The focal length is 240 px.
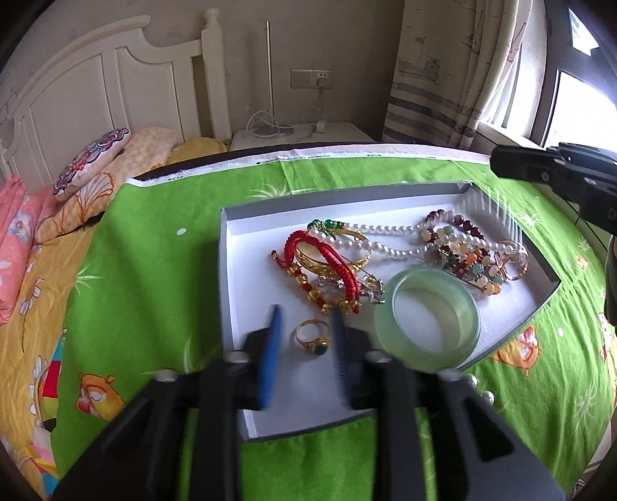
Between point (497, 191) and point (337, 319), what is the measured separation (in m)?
0.386

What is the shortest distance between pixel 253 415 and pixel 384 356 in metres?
0.084

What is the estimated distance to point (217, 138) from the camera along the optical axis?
2.767ft

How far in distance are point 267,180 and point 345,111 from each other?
86.0 cm

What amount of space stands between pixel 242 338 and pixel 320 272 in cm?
6.9

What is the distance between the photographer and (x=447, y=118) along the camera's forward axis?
60.5cm

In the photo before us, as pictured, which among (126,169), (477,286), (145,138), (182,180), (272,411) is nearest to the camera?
(272,411)

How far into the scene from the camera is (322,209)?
8.49 inches

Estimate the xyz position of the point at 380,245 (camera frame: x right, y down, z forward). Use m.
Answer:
(0.060, -0.004, 0.194)

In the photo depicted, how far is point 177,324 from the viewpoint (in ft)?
0.470

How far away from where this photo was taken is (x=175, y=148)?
29.42 inches

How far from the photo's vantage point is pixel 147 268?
17.2 centimetres

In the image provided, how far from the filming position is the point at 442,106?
0.606m

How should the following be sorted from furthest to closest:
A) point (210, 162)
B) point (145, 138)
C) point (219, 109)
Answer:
1. point (219, 109)
2. point (145, 138)
3. point (210, 162)

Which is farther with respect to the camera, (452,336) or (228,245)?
(228,245)

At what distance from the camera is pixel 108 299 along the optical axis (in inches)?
5.96

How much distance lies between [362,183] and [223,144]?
0.705m

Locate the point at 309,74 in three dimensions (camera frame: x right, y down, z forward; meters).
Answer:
(0.006, -0.715, 0.779)

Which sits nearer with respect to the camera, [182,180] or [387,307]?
[387,307]

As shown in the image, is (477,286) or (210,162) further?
(210,162)

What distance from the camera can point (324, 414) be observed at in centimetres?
10.8

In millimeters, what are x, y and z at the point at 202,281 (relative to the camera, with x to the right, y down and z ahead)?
(-83, 24, 173)
